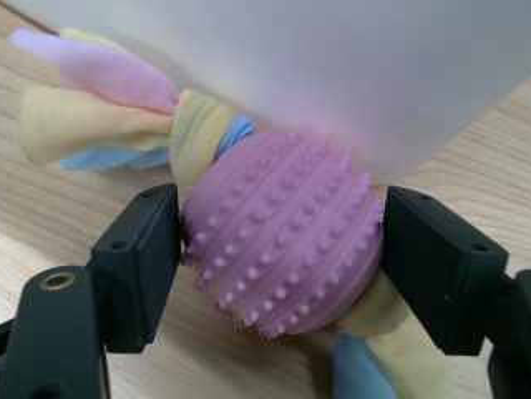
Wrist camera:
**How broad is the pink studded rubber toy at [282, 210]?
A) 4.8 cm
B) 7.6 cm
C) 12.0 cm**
A)

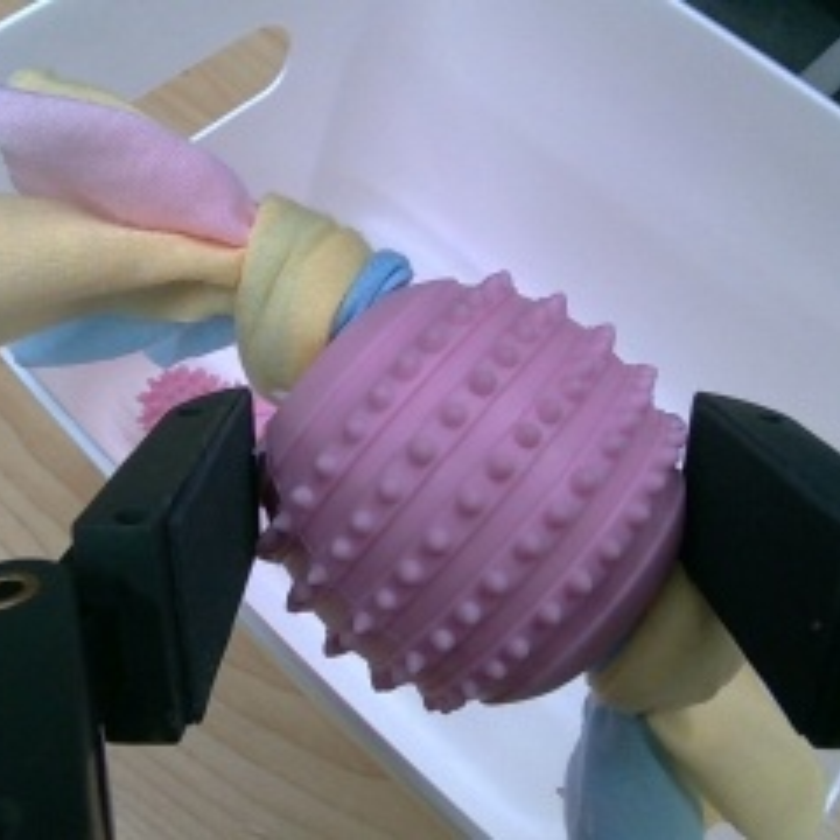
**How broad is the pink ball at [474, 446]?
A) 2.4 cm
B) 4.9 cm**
B)

